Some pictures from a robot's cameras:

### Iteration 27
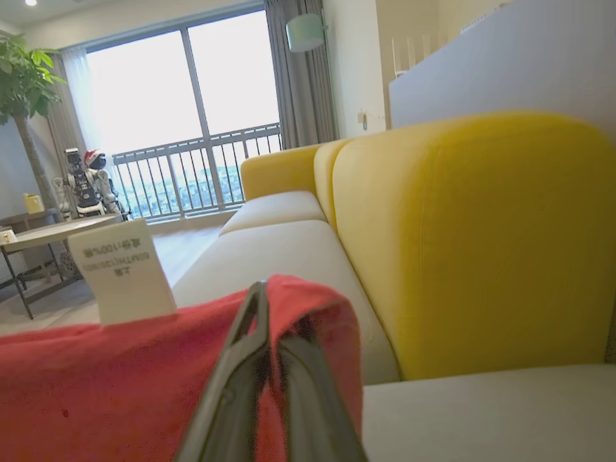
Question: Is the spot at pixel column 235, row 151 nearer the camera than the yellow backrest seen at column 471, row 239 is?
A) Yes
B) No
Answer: B)

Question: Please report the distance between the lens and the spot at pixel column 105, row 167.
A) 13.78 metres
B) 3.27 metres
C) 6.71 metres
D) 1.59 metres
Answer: B)

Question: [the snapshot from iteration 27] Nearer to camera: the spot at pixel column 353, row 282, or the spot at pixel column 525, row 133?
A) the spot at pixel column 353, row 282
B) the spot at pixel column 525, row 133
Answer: B)


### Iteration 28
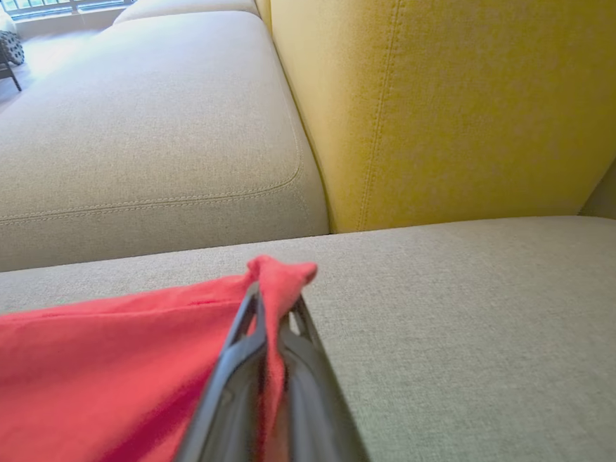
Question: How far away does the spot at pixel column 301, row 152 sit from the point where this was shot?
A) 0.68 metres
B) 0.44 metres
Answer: B)

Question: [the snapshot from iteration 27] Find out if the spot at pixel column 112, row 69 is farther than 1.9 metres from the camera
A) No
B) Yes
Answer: B)

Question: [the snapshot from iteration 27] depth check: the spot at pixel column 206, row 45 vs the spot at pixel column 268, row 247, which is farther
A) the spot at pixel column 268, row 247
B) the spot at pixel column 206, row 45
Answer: B)

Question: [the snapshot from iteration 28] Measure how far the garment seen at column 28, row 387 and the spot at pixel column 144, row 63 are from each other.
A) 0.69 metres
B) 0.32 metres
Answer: A)

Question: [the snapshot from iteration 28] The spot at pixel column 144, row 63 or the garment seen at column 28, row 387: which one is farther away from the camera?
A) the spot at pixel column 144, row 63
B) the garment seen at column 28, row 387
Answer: A)

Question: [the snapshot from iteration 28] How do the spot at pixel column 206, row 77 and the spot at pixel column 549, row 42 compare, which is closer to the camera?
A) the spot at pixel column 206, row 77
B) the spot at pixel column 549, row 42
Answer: B)

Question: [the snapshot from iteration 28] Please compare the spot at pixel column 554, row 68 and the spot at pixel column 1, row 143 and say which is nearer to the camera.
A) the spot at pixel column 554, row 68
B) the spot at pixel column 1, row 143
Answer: A)

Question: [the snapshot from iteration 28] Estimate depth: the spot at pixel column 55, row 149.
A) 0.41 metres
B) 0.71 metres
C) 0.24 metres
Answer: A)

